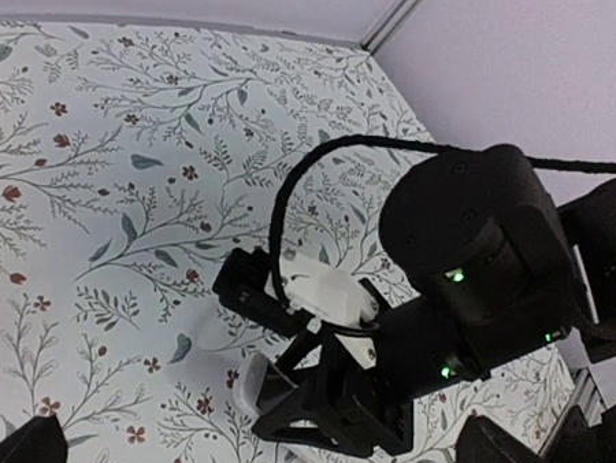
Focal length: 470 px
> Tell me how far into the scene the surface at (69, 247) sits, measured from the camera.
about 0.327 m
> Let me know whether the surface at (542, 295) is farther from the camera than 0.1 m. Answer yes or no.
yes
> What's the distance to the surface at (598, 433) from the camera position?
about 0.504 m
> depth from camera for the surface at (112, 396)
about 0.292 m
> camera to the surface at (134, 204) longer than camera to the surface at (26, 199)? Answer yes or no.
yes
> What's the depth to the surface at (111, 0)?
about 0.491 m
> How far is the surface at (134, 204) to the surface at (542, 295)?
about 0.321 m
